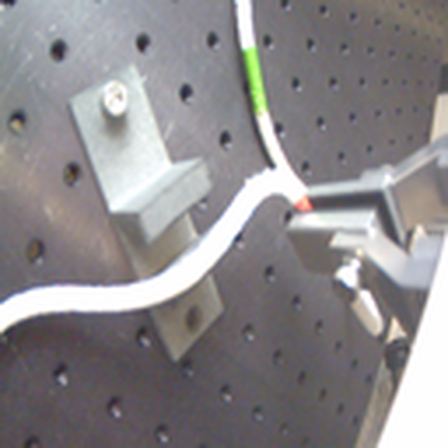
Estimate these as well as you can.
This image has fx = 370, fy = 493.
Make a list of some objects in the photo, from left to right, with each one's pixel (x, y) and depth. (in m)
silver screw: [113, 99]; 0.125 m
grey metal bracket: [148, 197]; 0.117 m

